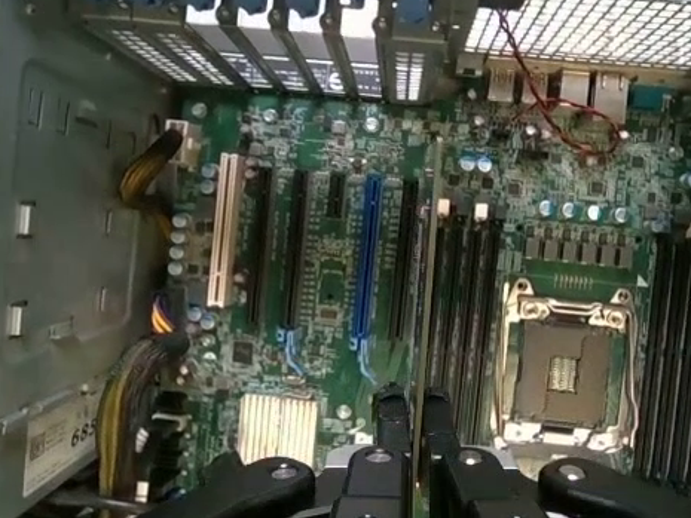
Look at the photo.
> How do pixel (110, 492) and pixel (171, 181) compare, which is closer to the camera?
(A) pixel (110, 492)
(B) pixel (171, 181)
A
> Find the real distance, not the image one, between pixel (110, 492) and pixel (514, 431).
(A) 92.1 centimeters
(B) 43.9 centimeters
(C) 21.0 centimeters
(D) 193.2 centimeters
C
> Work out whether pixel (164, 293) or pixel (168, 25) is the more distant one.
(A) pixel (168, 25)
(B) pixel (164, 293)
B
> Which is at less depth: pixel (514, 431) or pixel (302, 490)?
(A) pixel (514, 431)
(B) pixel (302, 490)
B
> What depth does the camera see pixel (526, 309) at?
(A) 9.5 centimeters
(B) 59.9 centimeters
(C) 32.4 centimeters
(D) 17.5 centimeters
C
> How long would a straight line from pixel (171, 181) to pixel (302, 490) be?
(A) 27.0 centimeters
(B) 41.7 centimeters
A
